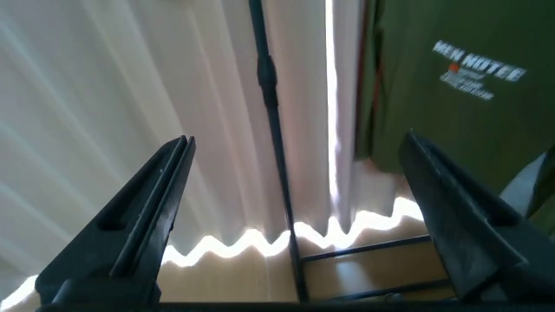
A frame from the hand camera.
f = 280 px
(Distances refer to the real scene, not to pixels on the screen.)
(1) how far between the spot at pixel 340,127 and the spot at pixel 303,215
Solution: 0.485 metres
(2) From this vantage point, how far off is the spot at pixel 159,29?
Solution: 0.601 metres
(3) Is the spot at pixel 35,205 at a shallower depth than the spot at pixel 498,95?
Solution: no
(4) Check which of the spot at pixel 260,288 and the spot at pixel 340,127 is farther from the camera.
Solution: the spot at pixel 260,288
(5) i need the depth for the spot at pixel 49,163
Solution: 0.828 metres
(6) How far is the spot at pixel 303,215 from me, looking through this camera?
Solution: 1.176 metres
